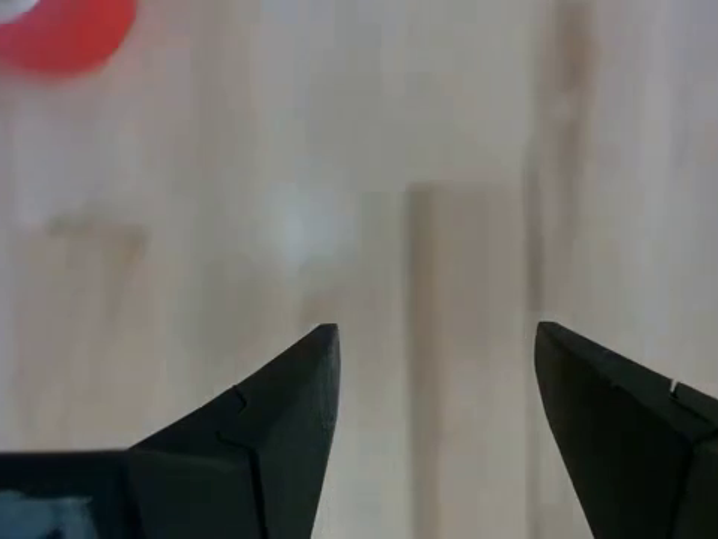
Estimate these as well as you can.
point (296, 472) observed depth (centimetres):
7.6
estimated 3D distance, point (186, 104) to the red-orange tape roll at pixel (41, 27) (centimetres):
4.2
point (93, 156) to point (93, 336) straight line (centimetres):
6.1
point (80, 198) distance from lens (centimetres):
17.1
